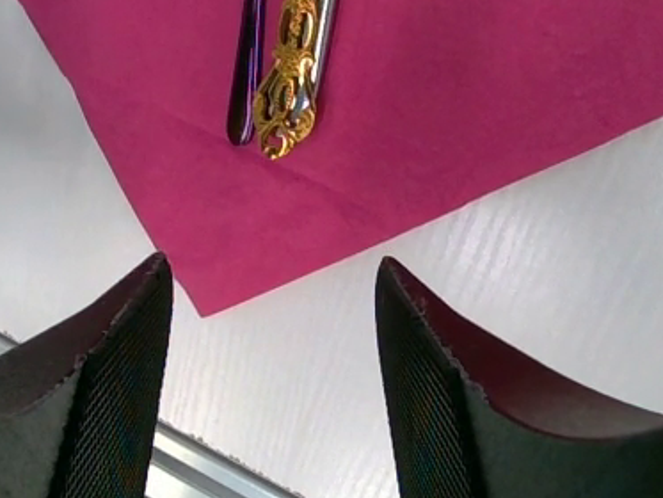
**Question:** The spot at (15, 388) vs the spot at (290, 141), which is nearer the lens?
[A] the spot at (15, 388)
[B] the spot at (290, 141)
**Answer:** A

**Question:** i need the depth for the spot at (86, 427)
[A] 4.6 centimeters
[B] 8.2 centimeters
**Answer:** B

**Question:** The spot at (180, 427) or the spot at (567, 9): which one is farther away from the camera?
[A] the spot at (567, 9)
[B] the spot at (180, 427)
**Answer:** B

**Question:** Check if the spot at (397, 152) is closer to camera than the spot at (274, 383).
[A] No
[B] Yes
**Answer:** B

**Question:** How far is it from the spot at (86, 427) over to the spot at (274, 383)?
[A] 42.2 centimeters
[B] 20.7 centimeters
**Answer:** B

